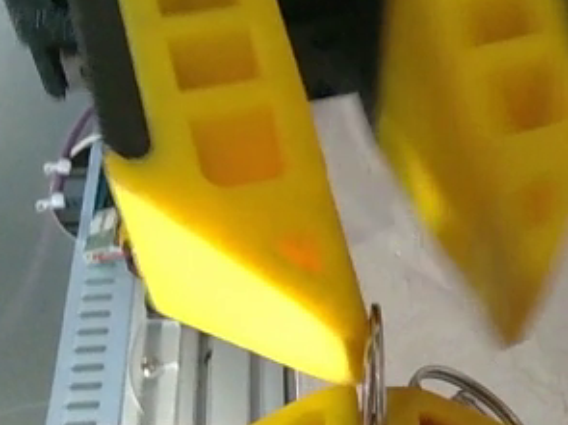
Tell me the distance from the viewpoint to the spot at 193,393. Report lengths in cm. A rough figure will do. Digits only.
44
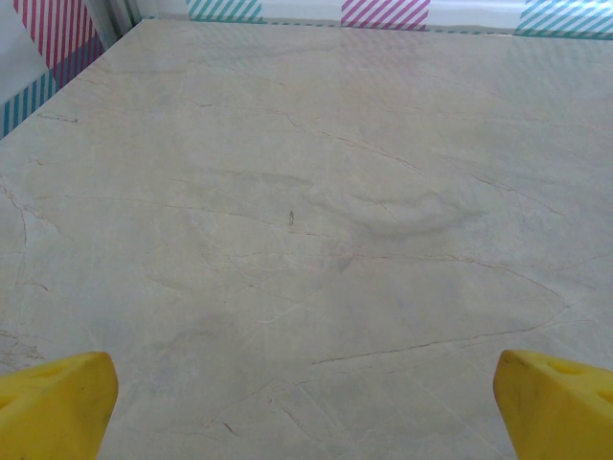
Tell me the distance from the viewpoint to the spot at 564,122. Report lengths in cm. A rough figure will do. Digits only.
26
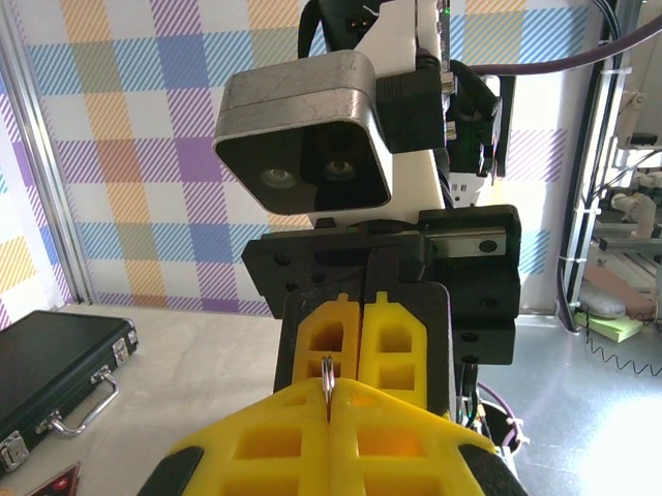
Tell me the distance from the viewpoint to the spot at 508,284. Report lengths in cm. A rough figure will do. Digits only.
15
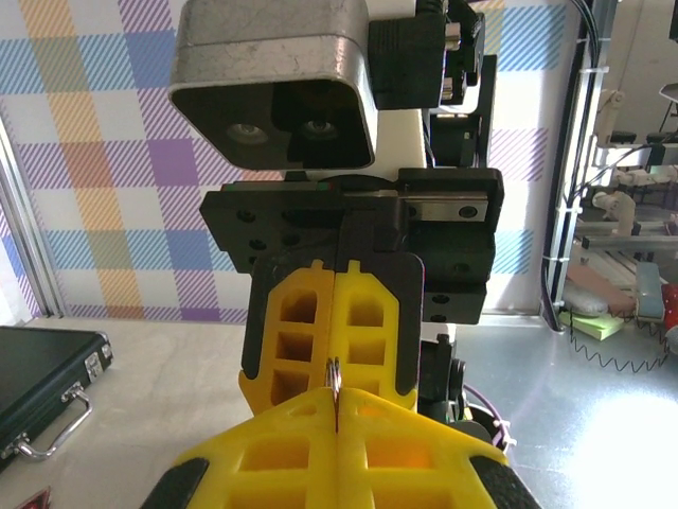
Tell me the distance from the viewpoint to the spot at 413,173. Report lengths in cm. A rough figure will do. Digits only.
15
